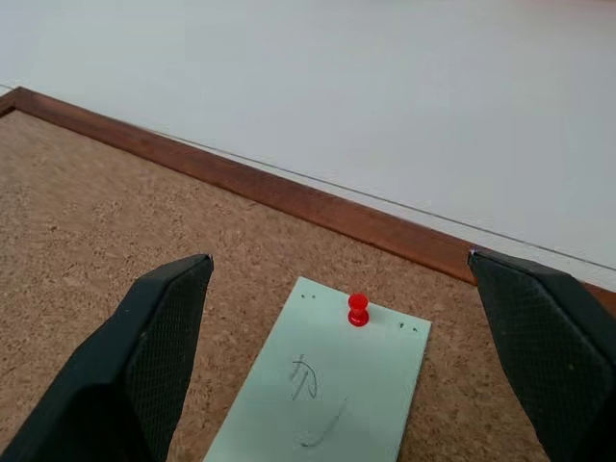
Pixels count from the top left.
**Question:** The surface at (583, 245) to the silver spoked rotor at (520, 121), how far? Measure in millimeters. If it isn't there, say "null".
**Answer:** null

